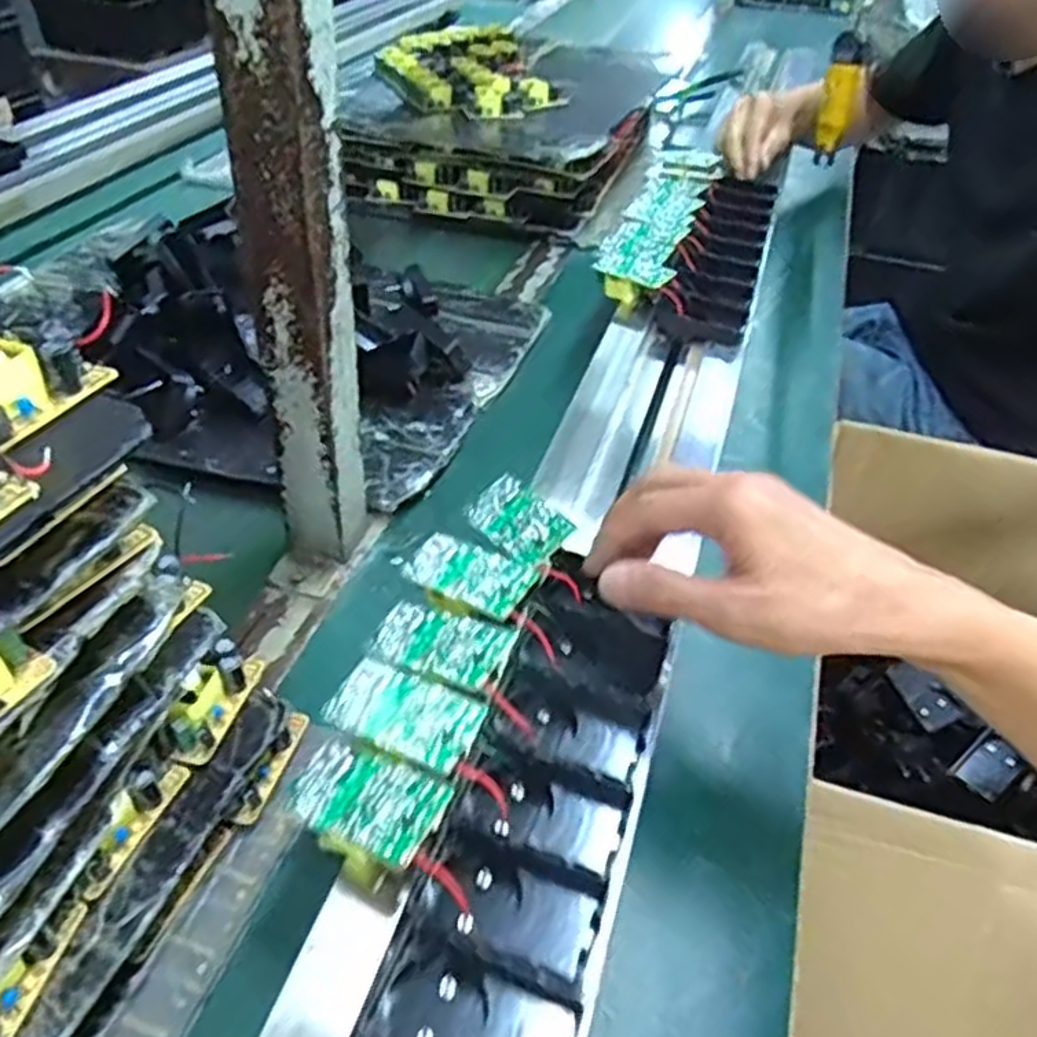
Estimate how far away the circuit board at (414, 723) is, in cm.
37.5
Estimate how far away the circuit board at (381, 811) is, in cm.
34.2
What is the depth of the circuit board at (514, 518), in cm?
47.0
